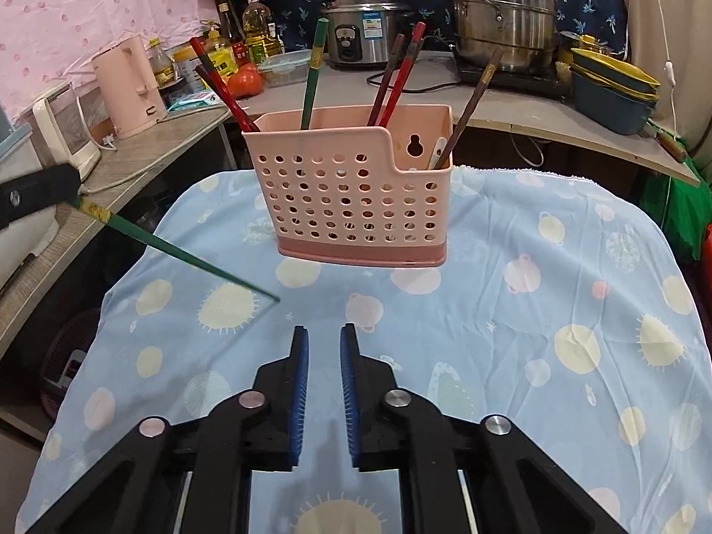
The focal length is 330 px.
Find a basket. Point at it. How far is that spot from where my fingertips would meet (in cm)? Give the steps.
Where the fingertips would meet: pixel (328, 346), depth ~ 12.9 cm
Basket: pixel (351, 191), depth ~ 27.8 cm
Forward = object depth - fingertip depth = 27.8 - 12.9 = 14.9 cm
Right of the fingertips ~ 2.1 cm
Down from the fingertips ~ -9.3 cm
Total distance = sqrt(forward**2 + right**2 + down**2) = sqrt(14.9**2 + 2.1**2 + (-9.3)**2) = 17.7 cm
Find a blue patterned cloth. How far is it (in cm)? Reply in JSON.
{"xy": [558, 317], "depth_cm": 23.9}
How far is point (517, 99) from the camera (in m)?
0.556
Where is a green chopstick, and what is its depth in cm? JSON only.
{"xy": [322, 25], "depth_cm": 17.8}
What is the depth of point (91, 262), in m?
0.663
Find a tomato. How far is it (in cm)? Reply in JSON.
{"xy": [246, 82], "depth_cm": 72.4}
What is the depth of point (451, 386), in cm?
22.3
